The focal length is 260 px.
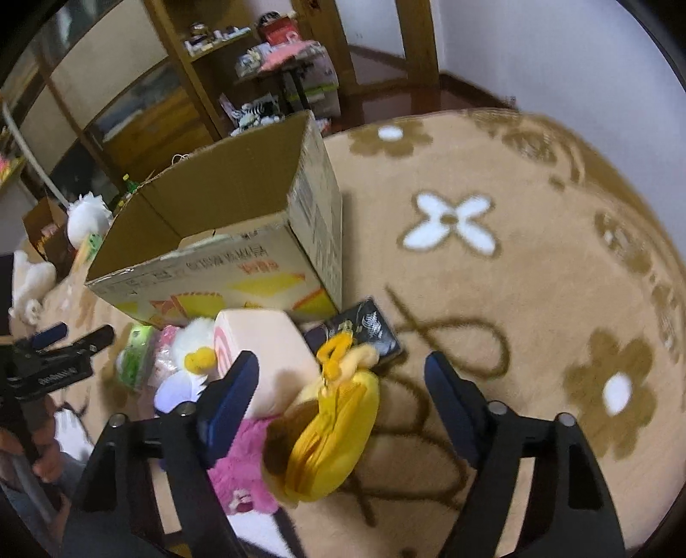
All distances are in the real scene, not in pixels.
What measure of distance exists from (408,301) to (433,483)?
0.447 feet

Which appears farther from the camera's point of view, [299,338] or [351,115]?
[351,115]

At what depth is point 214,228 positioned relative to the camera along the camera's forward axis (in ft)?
1.017

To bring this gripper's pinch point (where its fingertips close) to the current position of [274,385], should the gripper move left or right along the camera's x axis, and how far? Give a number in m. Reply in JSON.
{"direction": "left", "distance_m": 0.039}

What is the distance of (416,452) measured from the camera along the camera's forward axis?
0.473ft

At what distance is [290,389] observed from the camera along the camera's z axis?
0.470 ft

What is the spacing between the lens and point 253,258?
14.3 centimetres

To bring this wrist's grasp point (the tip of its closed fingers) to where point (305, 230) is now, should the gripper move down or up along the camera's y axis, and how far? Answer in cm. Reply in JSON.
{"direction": "up", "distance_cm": 6.7}

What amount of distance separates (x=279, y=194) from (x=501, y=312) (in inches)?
9.48

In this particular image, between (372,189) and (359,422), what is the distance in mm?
235

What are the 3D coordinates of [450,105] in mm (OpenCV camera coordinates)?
(684, -1131, 1289)

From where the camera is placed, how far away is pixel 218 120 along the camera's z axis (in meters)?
0.988

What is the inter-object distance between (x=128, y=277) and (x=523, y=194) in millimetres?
365

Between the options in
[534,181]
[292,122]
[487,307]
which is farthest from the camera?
[534,181]

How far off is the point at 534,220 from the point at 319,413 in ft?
0.792

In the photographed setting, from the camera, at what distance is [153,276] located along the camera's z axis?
152 millimetres

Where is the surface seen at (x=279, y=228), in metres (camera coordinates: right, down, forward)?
(-0.031, -0.027, 0.125)

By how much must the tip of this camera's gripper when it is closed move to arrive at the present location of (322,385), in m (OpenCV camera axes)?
(-0.011, 0.013, -0.007)

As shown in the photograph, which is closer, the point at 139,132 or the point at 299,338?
the point at 299,338

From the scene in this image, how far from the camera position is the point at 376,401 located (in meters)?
0.129

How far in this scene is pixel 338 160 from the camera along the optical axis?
31.8cm

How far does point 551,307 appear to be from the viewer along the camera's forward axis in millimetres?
160

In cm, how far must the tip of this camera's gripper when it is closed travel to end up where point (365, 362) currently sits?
1.4

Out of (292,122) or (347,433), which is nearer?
(347,433)

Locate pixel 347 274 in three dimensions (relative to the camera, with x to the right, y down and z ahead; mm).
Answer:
(4, -9, 228)

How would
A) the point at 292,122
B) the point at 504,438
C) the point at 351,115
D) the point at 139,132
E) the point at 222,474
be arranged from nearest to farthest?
the point at 504,438
the point at 222,474
the point at 292,122
the point at 139,132
the point at 351,115

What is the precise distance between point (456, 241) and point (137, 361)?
332 mm
